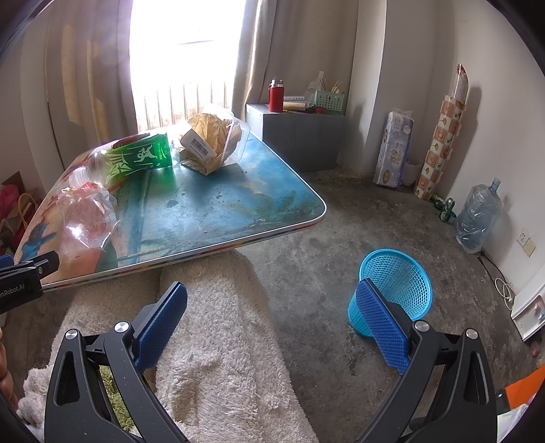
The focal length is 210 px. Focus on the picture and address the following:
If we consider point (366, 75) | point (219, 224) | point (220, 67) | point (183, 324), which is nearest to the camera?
point (183, 324)

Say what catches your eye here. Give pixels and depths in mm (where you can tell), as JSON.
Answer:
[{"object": "box", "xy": [197, 145], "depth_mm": 317}, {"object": "blue mesh bin", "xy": [395, 290]}, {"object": "bag", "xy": [85, 218]}, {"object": "grey cabinet", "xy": [303, 140], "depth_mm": 1202}, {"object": "cream shaggy rug", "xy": [221, 341], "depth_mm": 169}, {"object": "water jug", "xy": [477, 218]}]

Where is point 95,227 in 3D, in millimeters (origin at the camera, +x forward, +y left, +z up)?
(223, 249, -3)

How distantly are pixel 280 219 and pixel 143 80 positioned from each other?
1.474 m

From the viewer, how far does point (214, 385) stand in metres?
0.137

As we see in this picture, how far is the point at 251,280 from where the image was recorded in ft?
0.826

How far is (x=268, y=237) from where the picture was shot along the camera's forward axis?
0.853ft

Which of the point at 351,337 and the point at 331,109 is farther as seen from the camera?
the point at 331,109

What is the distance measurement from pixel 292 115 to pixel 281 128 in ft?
0.325

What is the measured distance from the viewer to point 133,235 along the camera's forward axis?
0.233 meters

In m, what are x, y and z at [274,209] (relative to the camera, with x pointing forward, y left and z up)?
(0.288, -0.006, 0.023)

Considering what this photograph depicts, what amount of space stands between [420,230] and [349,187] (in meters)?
0.540

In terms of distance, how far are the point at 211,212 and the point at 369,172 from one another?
1.422 meters

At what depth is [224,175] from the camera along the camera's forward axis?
348 mm

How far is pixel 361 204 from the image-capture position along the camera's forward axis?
115.3 cm

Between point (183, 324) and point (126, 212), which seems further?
point (126, 212)

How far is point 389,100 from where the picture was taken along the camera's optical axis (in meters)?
1.034

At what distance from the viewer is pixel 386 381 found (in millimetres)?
462
